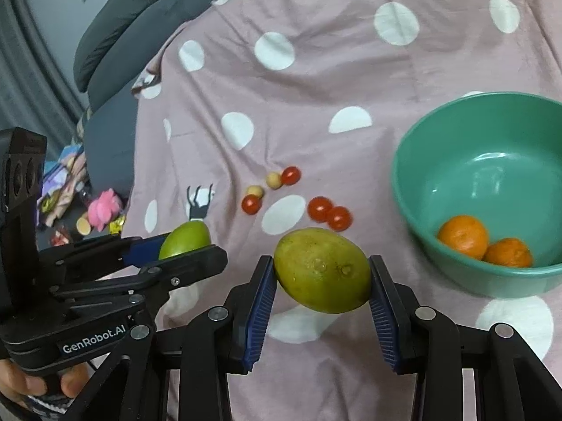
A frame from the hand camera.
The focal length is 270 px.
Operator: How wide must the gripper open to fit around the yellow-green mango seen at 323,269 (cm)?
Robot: 3.9
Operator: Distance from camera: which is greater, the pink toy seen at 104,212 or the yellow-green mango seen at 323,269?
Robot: pink toy
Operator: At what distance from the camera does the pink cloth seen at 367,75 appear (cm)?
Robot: 40.0
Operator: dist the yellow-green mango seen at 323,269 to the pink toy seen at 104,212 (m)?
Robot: 0.874
